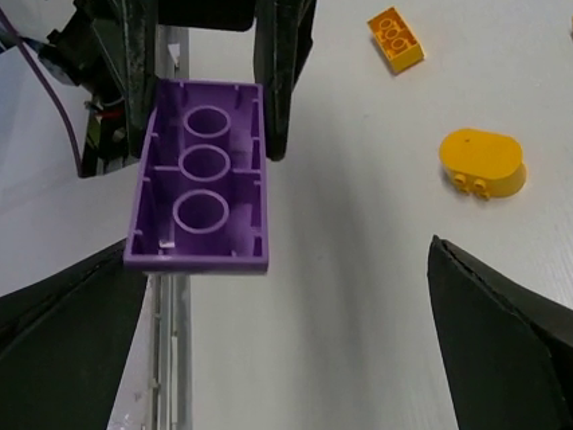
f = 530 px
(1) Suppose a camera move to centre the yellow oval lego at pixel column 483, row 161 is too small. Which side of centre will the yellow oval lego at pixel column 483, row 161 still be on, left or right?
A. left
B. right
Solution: B.
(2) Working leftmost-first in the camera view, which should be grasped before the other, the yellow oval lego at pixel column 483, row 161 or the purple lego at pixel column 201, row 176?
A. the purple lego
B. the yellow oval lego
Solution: A.
